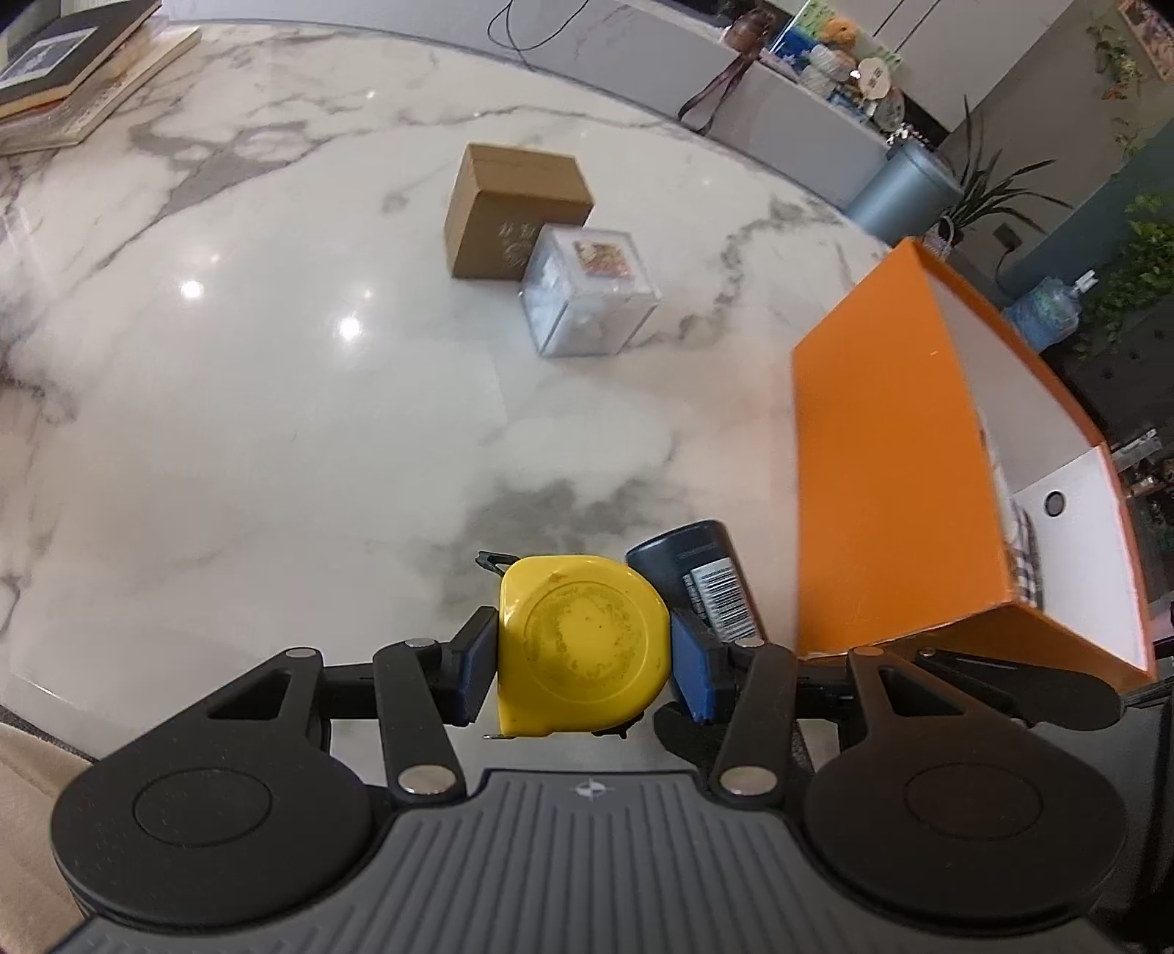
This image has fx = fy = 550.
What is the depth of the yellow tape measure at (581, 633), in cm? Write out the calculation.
Actual span: about 4.8 cm
Opposite edges: (580, 554), (584, 731)
Apparent span = sqrt((584 - 580)^2 + (731 - 554)^2) = 177 px
Depth = focal length * actual span / apparent span = 550 * 4.8 / 177 = 14.9 cm
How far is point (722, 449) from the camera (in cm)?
27.9
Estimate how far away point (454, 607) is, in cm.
19.5
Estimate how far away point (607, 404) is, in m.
0.262
